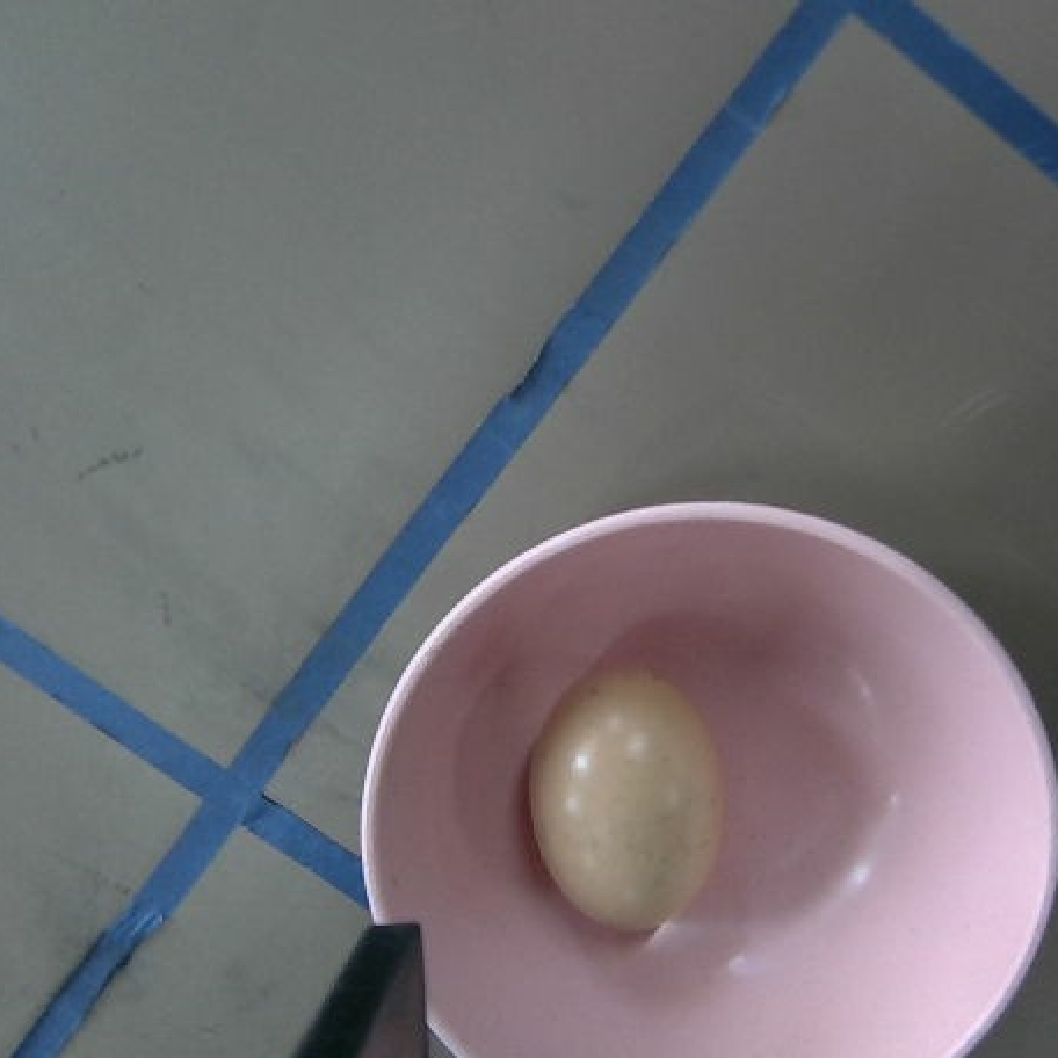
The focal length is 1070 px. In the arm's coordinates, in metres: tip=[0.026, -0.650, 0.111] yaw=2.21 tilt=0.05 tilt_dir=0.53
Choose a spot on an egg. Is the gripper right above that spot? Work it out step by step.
Egg: at (625, 796)
Going straight down, the gripper lands at: (716, 751)
Offset right in the picture ≈ -0.020 m
Offset up in the picture ≈ -0.007 m
Picture right, in the arm's axes = (cos(yaw), sin(yaw)) = (cos(2.21), sin(2.21)) = (-0.597, 0.803)
Picture up, in the arm's axes = (-sin(yaw), cos(yaw)) = (-0.803, -0.597)
Move = offset right × picture right + offset up × picture up = -0.020 × (-0.597, 0.803) + (-0.007) × (-0.803, -0.597) = (0.018, -0.012) m
Goal = tip + move = (0.026, -0.650) + (0.018, -0.012) = (0.044, -0.662) m
Length of the move = √(0.018² + (-0.012)²) = 0.022 m
Lined up (within 0.02 m)? 0.022 ≥ 0.02, so no
